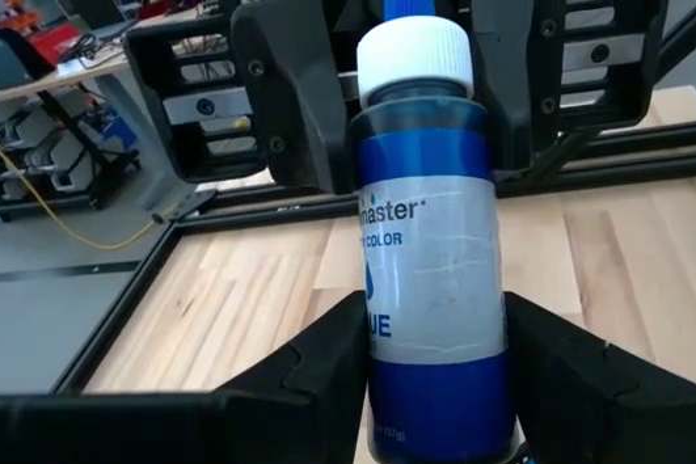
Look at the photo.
the bottle located at (443, 417) vertical alignment error from the gripper's centerline, hand camera = down by 0.4 cm
camera-to-bottle located at (443, 417) distance = 8.1 cm
